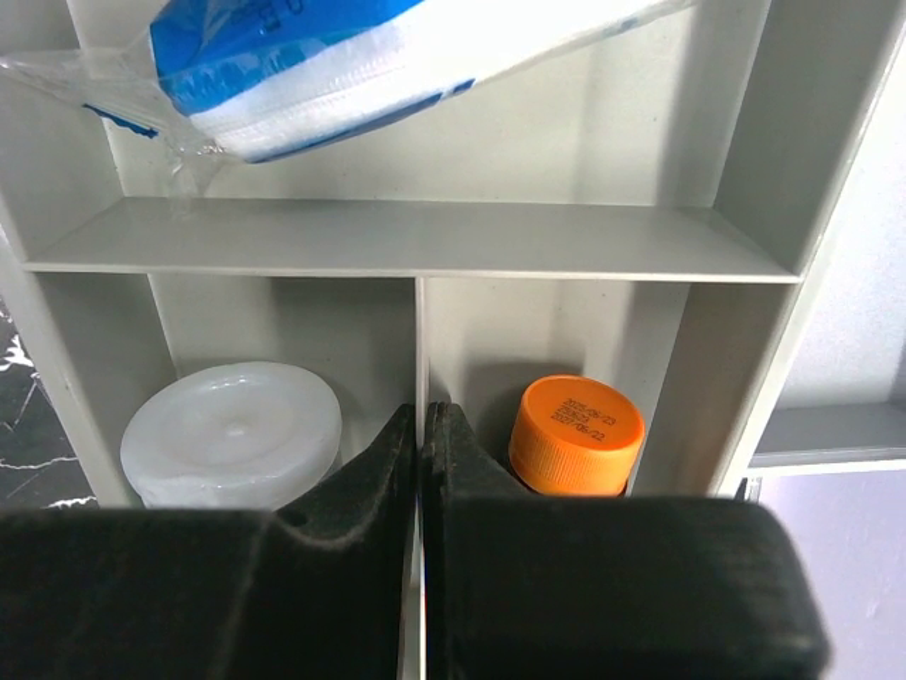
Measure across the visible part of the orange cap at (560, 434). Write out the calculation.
Physical span: about 2.9 cm
Edges: (517, 422), (635, 455)
Apparent span = sqrt((635 - 517)^2 + (455 - 422)^2) = 123 px
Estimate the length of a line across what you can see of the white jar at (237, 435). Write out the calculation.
Physical span: about 4.4 cm
Edges: (125, 434), (339, 437)
Apparent span = sqrt((339 - 125)^2 + (437 - 434)^2) = 214 px
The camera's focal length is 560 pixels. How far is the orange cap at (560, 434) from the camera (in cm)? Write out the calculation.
Distance = focal length * physical span / apparent span = 560 * 2.9 / 123 = 13.2 cm
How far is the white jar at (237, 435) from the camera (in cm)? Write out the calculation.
Distance = focal length * physical span / apparent span = 560 * 4.4 / 214 = 11.5 cm
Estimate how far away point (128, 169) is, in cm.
11.8
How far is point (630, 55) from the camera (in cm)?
11.9
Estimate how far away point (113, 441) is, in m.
0.120
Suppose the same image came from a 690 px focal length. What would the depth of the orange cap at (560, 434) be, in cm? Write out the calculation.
Distance = focal length * physical span / apparent span = 690 * 2.9 / 123 = 16.3 cm
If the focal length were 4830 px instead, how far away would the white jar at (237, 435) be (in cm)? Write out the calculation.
Distance = focal length * physical span / apparent span = 4830 * 4.4 / 214 = 99.3 cm
